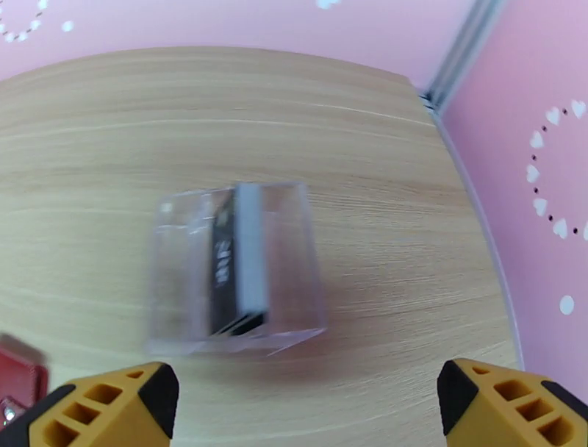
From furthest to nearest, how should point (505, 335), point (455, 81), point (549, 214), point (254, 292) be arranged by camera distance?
1. point (455, 81)
2. point (549, 214)
3. point (505, 335)
4. point (254, 292)

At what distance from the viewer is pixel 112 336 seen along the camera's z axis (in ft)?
0.601

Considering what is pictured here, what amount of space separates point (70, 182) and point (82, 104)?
144 mm

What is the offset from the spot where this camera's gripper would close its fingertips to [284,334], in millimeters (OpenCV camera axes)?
(-17, 25, 125)

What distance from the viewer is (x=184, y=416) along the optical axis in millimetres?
169

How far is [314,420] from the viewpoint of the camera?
0.187 meters

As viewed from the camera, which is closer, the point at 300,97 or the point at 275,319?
the point at 275,319

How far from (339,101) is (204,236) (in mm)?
260

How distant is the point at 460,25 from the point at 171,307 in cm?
57.4

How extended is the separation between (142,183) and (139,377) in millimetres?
224

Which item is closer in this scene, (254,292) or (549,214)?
(254,292)

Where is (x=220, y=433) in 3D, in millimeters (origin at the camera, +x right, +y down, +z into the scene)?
(-57, 136, 168)

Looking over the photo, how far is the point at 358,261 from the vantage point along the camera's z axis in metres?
0.264

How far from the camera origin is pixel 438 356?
231 millimetres

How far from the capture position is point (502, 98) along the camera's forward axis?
1.151ft

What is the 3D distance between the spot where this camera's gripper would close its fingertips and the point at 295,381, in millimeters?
124

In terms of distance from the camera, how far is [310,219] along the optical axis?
10.85 inches

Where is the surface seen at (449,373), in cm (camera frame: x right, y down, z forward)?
(4.7, 4.6, 8.4)

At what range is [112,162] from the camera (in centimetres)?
25.9

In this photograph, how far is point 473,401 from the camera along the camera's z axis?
0.067 metres

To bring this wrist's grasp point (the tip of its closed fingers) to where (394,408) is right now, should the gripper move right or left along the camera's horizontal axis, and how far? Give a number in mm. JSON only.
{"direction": "right", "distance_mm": 67}

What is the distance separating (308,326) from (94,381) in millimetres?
173

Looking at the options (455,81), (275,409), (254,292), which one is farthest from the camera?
(455,81)

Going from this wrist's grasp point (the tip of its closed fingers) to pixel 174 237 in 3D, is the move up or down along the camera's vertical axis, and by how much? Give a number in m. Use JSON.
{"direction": "up", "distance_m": 0.044}

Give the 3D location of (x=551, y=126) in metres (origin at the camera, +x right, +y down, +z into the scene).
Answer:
(0.311, -0.133, 0.270)

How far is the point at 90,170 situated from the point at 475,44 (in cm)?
57.1

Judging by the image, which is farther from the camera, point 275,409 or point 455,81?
point 455,81
